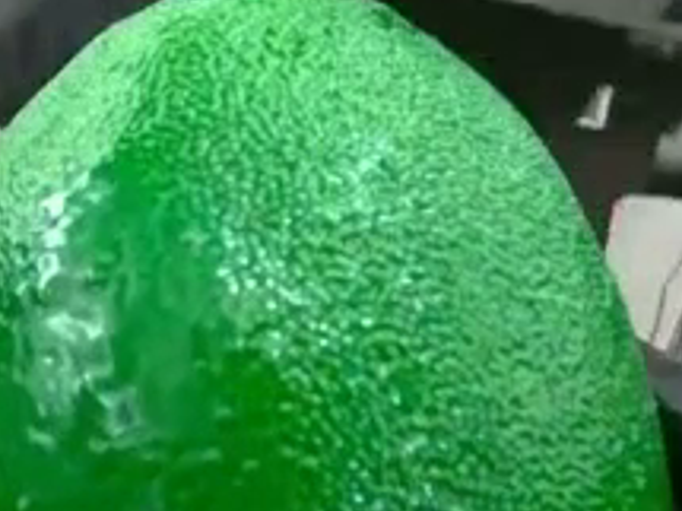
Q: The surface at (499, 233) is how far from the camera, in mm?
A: 72
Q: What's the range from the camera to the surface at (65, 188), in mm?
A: 67
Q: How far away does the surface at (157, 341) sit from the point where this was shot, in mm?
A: 63
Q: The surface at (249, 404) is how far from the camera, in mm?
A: 63
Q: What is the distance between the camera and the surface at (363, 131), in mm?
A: 71
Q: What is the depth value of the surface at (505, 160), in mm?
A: 77
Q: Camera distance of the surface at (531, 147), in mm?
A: 82
